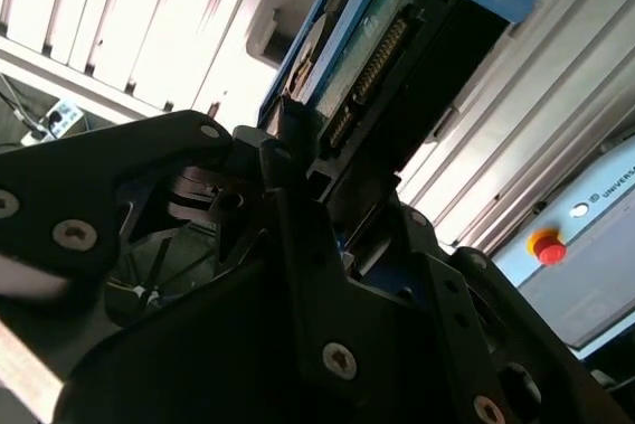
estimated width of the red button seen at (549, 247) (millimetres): 27
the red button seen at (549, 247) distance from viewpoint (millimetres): 453
